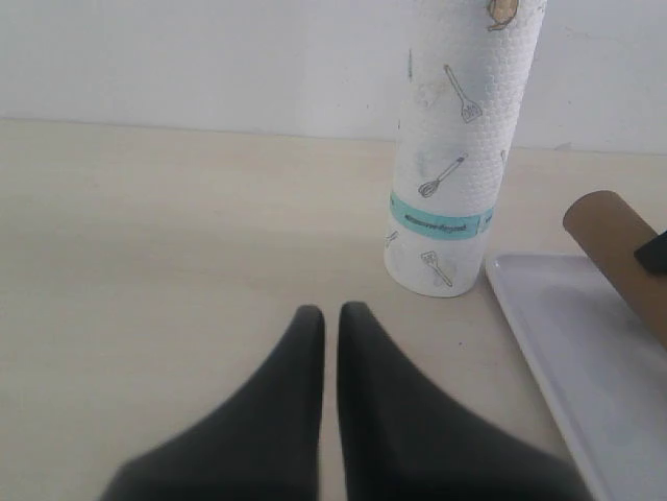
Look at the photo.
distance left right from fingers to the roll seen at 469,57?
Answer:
Right: 8.2 centimetres
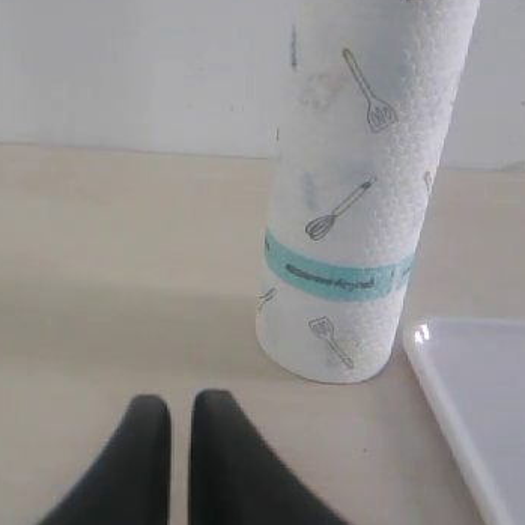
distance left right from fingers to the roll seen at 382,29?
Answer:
Right: 8.3 centimetres
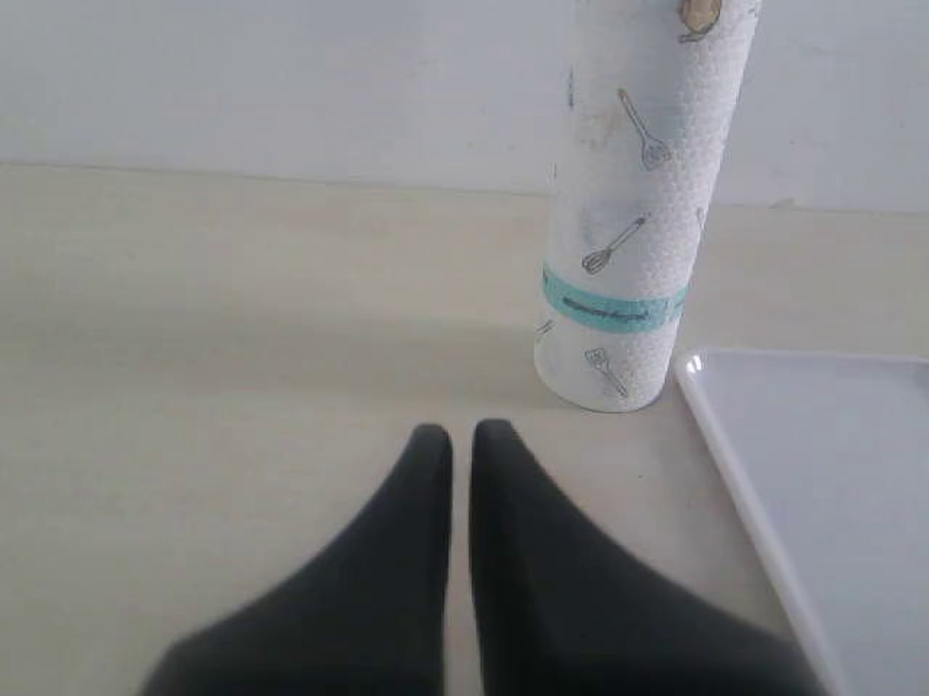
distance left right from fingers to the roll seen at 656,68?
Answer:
Right: 8.3 centimetres
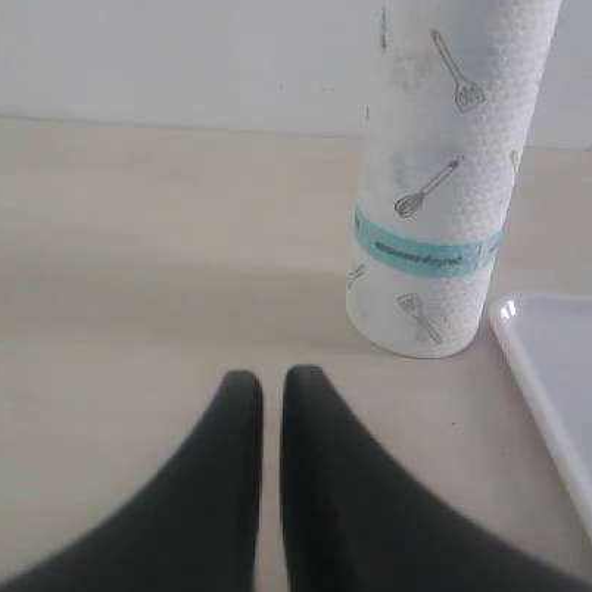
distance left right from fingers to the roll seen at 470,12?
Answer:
Right: 8.3 centimetres
